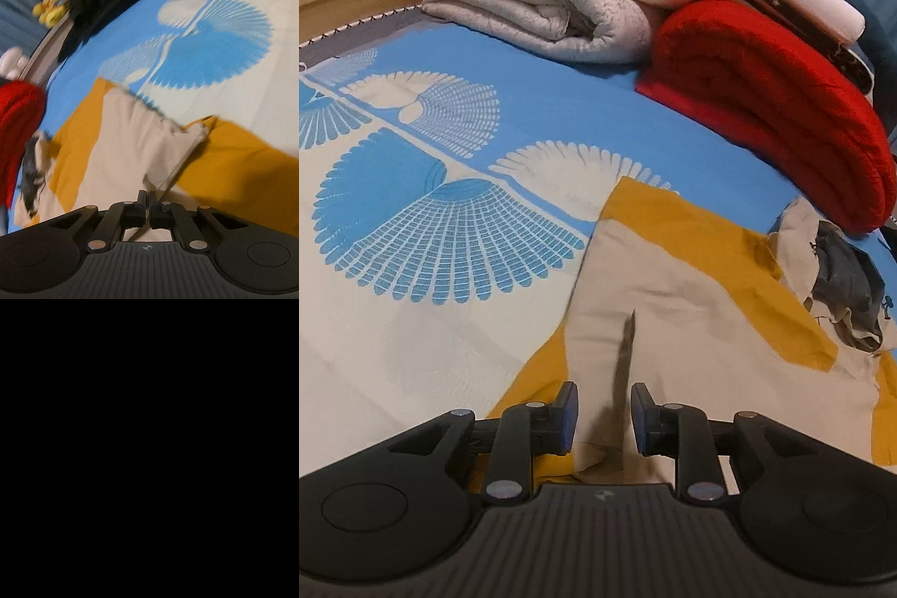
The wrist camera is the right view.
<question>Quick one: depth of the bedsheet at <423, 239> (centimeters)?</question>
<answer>About 25.8cm from the camera.</answer>
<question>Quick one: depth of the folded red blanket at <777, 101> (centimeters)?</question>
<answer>About 46.6cm from the camera.</answer>
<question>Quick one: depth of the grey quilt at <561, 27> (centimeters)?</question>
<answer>About 49.1cm from the camera.</answer>
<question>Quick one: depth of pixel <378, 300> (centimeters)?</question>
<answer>About 21.8cm from the camera.</answer>
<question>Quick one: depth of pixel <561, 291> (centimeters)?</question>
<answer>About 27.7cm from the camera.</answer>
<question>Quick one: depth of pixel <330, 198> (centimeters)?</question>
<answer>About 24.2cm from the camera.</answer>
